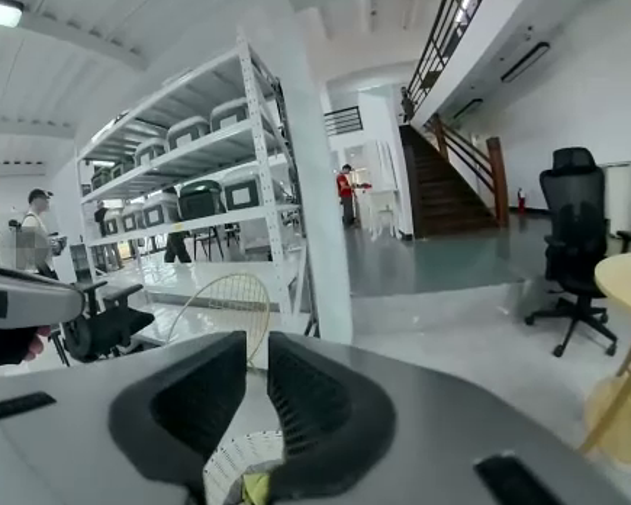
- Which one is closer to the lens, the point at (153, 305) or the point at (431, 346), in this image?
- the point at (431, 346)
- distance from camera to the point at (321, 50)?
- 5.55 meters
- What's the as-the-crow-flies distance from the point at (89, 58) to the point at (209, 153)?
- 2.00 meters
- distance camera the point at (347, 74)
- 6.17 meters
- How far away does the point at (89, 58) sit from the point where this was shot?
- 0.92 meters
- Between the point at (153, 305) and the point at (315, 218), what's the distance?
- 2.09 meters
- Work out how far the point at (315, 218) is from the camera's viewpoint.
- 1.40 meters
